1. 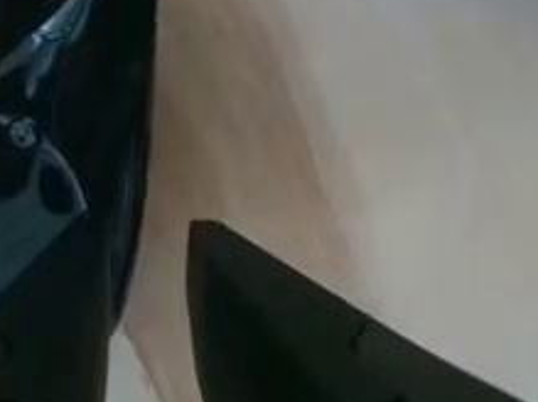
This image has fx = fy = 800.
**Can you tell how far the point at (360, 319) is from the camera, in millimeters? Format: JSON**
{"estimate_mm": 80}

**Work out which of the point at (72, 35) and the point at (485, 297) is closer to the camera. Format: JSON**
{"estimate": "point at (72, 35)"}

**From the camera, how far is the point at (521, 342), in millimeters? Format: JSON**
{"estimate_mm": 141}

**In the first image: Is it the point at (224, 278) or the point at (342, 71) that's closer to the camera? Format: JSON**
{"estimate": "point at (224, 278)"}

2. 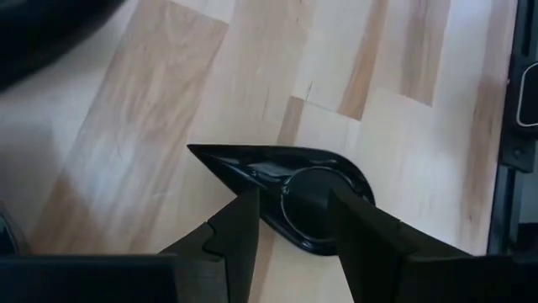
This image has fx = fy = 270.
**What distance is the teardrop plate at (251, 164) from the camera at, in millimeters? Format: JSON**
{"estimate_mm": 122}

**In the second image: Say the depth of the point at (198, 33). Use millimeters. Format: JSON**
{"estimate_mm": 142}

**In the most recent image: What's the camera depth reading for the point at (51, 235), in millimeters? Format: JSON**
{"estimate_mm": 115}

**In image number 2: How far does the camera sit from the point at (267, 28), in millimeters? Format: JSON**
{"estimate_mm": 151}

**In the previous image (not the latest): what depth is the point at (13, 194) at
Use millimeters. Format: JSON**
{"estimate_mm": 106}

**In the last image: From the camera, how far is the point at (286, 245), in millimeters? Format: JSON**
{"estimate_mm": 135}

